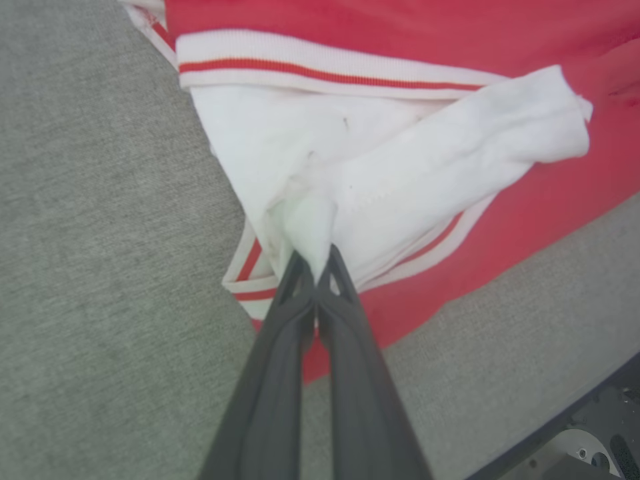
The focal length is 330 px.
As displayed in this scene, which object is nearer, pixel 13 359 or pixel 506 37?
pixel 13 359

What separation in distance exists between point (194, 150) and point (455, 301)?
0.429 feet

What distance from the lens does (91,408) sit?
0.389 ft

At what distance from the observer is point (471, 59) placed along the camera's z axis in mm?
140

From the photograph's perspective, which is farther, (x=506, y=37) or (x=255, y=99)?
(x=506, y=37)

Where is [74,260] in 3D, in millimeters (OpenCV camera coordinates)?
(-93, 8, 124)

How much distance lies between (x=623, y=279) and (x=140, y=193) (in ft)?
0.781

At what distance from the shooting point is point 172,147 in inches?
5.29

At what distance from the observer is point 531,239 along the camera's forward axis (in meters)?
0.149

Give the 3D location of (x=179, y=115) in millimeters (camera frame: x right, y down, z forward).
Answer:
(-59, -53, 137)

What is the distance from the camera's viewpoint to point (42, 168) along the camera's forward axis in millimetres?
127

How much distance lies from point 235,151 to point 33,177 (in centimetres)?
8.2

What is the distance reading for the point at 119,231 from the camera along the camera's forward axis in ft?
0.417

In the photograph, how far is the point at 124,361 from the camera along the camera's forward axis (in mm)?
122

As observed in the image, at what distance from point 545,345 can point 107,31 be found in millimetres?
249

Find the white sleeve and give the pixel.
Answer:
(437,161)

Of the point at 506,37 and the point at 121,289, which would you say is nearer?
the point at 121,289

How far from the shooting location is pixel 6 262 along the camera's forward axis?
121 millimetres
